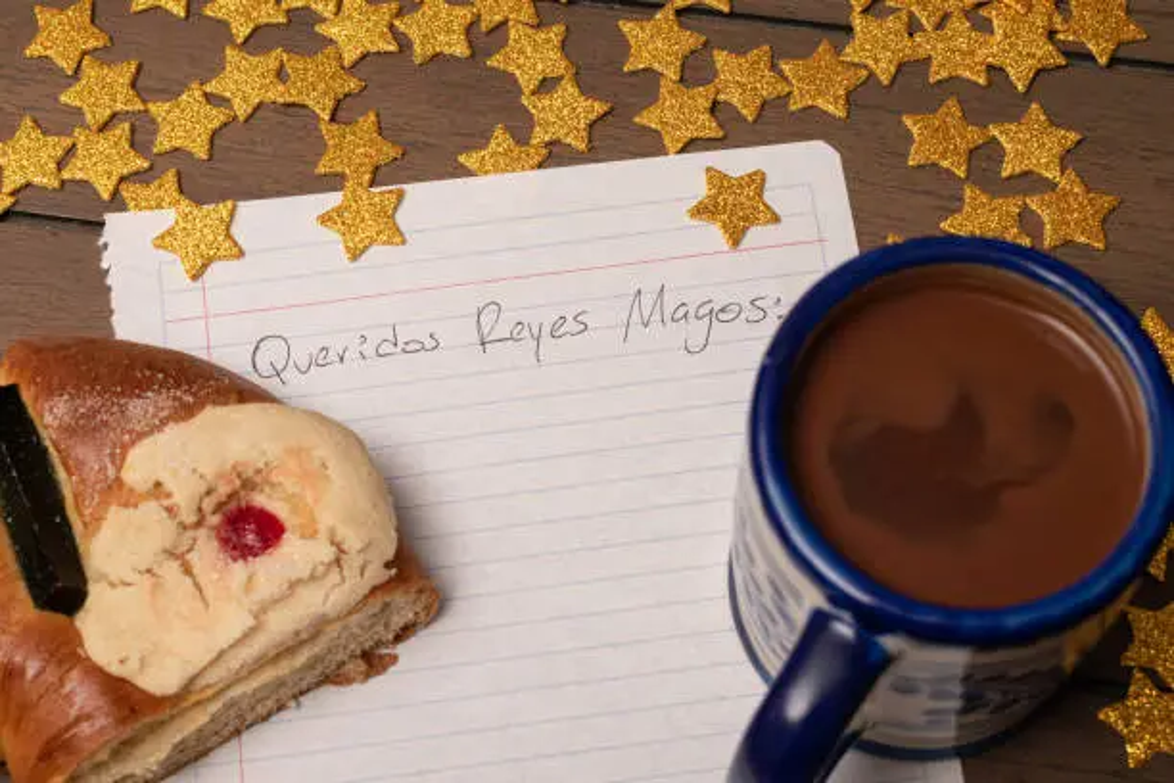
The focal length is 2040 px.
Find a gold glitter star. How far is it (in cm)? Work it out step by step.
Position in the image: (104, 158)
Edge pixels: (66, 164), (150, 162)
Apparent size = sqrt((150 - 66)^2 + (164 - 162)^2) = 84 px
Physical size ≈ 2.3 cm
Depth = focal length * physical size / apparent size = 2040 * 2.3 / 84 = 55.9 cm
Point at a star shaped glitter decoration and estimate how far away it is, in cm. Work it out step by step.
Position in the image: (534, 54)
Edge pixels: (486, 62), (563, 52)
Apparent size = sqrt((563 - 486)^2 + (62 - 52)^2) = 78 px
Physical size ≈ 2.2 cm
Depth = focal length * physical size / apparent size = 2040 * 2.2 / 78 = 57.5 cm
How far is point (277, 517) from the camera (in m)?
0.504
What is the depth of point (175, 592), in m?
0.498
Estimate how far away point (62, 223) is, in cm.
55.9
